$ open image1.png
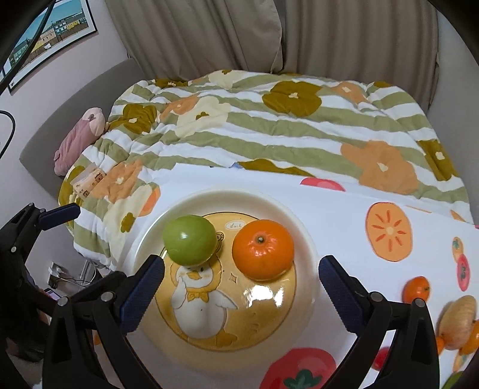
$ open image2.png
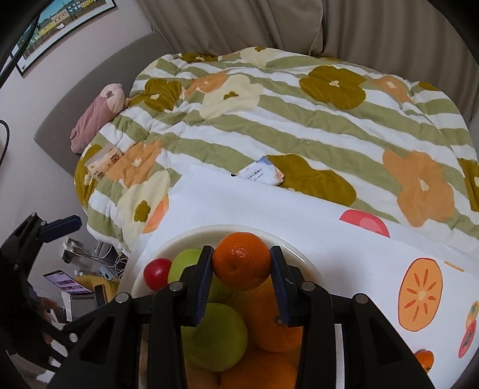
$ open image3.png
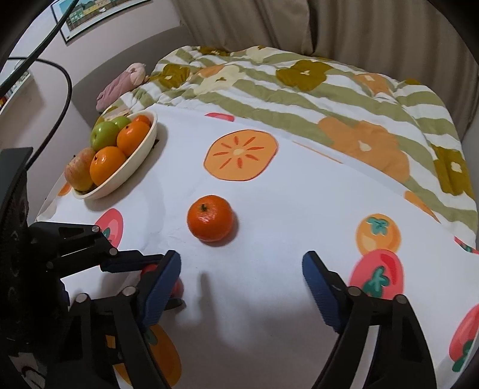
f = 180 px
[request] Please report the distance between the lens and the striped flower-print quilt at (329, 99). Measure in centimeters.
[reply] 49.2 cm.
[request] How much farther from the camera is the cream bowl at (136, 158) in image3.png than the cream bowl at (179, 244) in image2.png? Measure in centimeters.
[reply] 4.0 cm.
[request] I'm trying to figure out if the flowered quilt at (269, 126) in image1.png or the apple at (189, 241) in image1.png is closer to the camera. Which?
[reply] The apple.
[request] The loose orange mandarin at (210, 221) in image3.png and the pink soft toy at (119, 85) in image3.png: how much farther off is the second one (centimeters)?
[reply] 61.3 cm.
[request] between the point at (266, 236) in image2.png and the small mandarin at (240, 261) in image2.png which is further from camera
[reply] The point at (266, 236) in image2.png.
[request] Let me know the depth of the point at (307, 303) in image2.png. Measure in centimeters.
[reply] 7.0 cm.
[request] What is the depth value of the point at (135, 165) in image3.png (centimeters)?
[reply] 21.4 cm.
